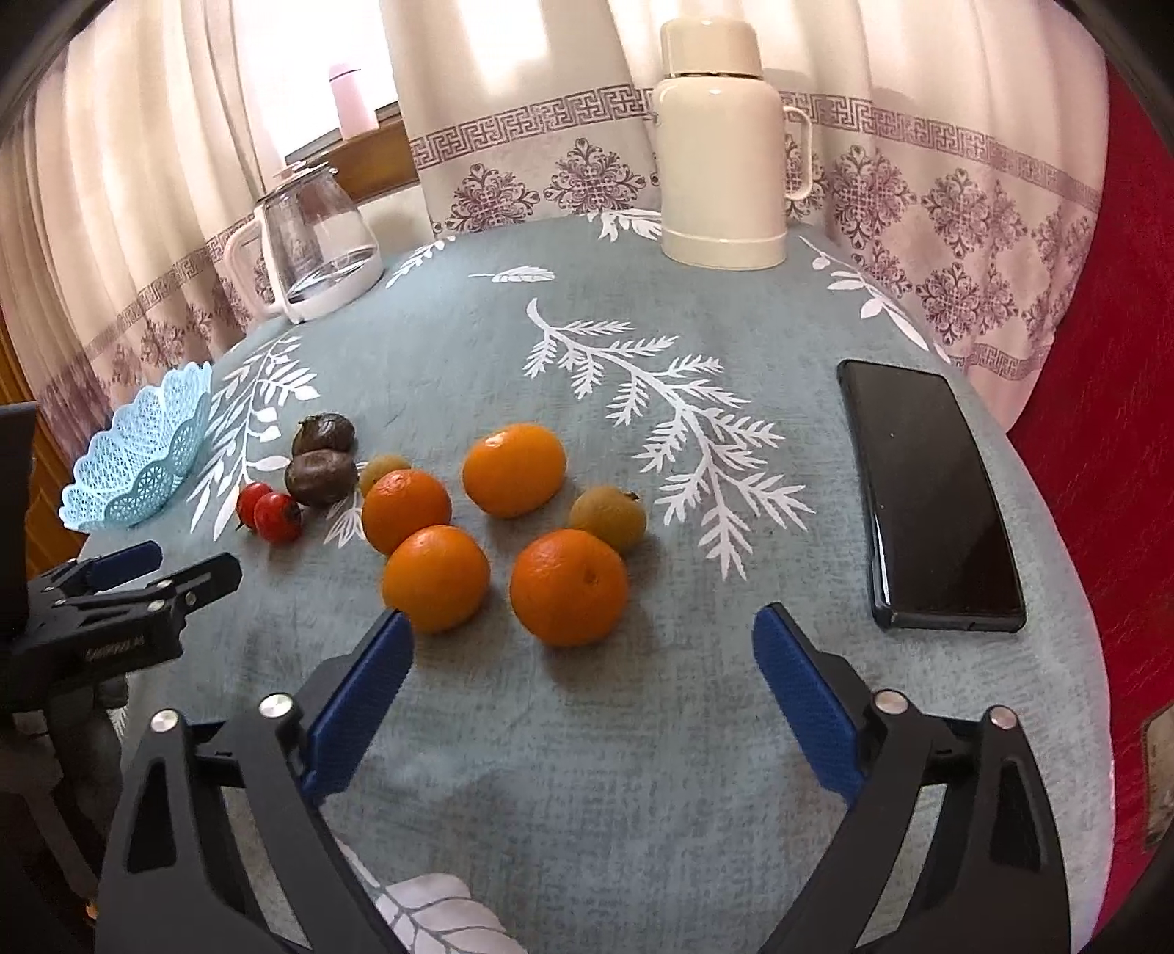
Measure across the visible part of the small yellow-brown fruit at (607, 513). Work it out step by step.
Real size ≈ 2.8 cm
Edge pixels: (578, 498), (644, 532)
Apparent size = √((644 − 578)² + (532 − 498)²) = 74 px
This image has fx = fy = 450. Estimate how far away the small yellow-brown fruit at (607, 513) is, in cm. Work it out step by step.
Distance from the camera = focal length × real size / apparent size = 450 × 2.8 / 74 = 17.0 cm
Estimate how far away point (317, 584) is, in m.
0.19
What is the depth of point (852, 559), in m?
0.15
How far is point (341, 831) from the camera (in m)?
0.10
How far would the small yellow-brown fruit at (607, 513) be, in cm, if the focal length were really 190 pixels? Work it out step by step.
Distance from the camera = focal length × real size / apparent size = 190 × 2.8 / 74 = 7.2 cm
